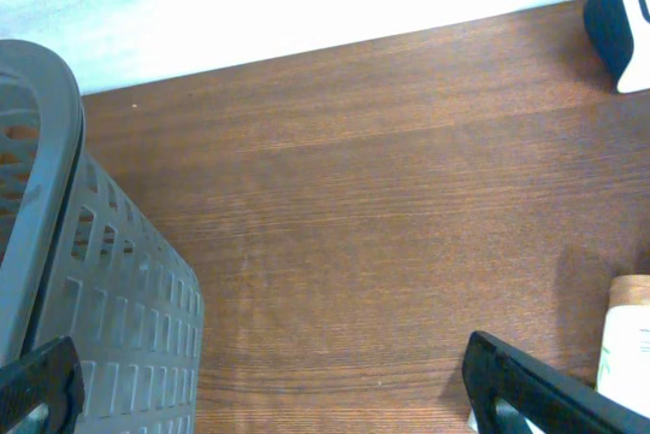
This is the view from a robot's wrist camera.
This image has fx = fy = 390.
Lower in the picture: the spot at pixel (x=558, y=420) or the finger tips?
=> the spot at pixel (x=558, y=420)
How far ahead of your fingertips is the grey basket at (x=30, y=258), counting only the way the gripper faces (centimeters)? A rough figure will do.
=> 5
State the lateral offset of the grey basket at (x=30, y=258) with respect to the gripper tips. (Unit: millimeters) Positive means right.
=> -86
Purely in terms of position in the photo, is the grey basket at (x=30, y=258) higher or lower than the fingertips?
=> higher
